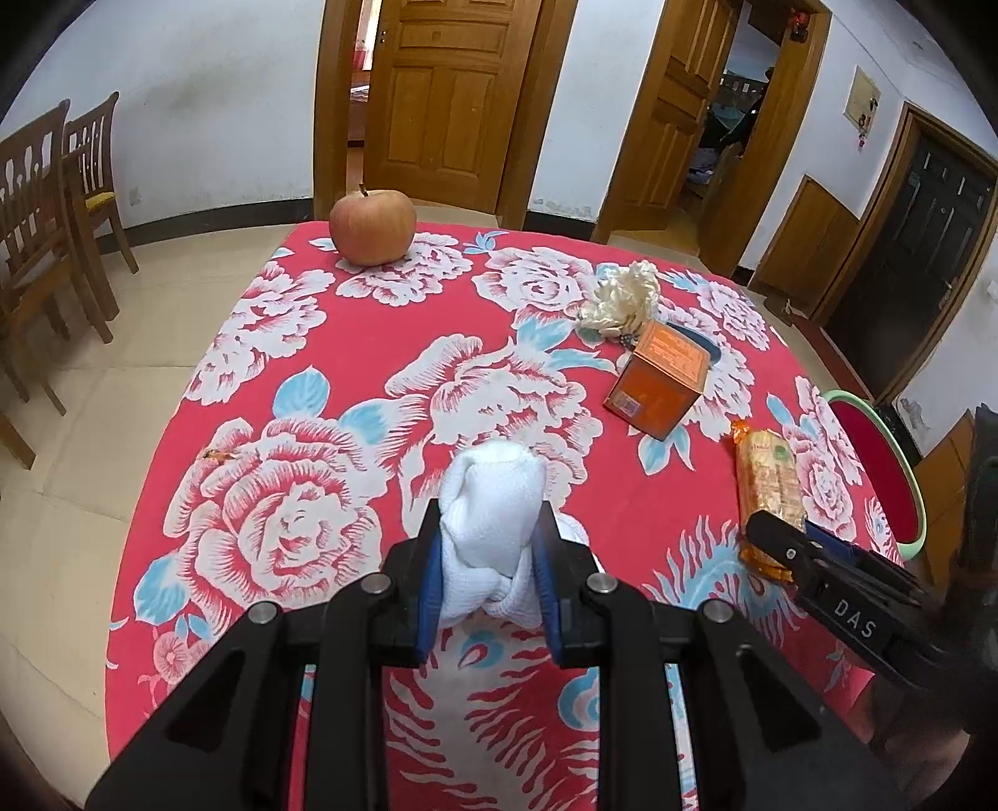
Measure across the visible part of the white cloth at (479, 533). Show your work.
Real size ~ 2.4 cm
Edges: (441, 533), (530, 534)
Apparent size = sqrt((530 - 441)**2 + (534 - 533)**2) = 89 px
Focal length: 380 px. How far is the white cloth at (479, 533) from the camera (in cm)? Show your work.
Distance from the camera = focal length * real size / apparent size = 380 * 2.4 / 89 = 10.2 cm
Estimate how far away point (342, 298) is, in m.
0.253
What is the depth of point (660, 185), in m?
1.913
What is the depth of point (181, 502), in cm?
13.4
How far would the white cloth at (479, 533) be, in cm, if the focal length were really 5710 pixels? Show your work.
Distance from the camera = focal length * real size / apparent size = 5710 * 2.4 / 89 = 154.0 cm
